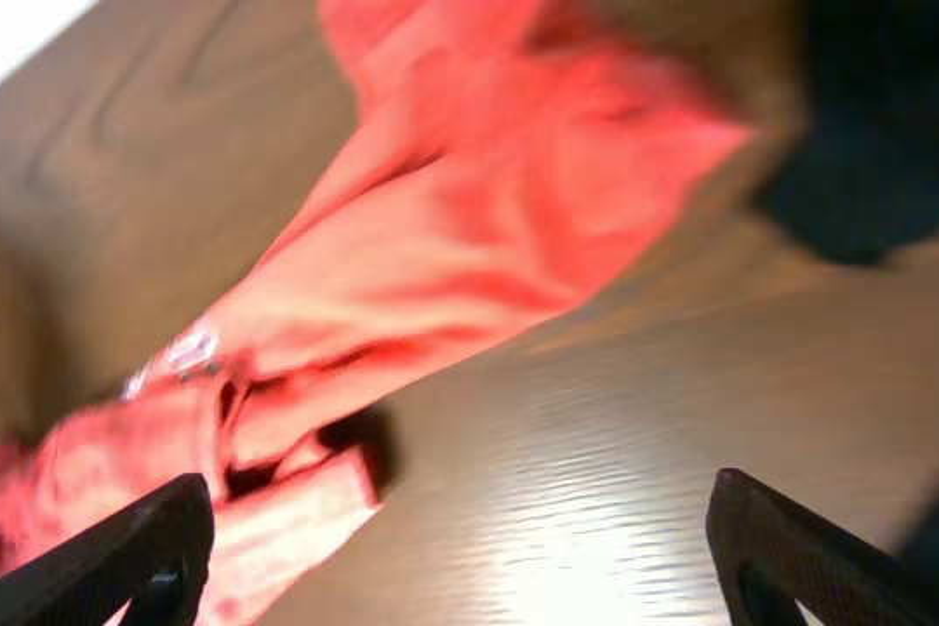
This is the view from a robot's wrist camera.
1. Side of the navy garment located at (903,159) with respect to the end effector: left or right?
right
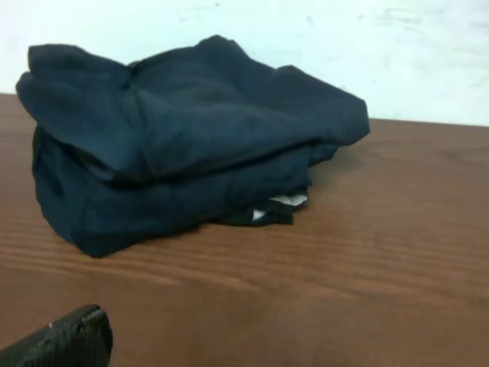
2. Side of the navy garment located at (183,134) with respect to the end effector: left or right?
left
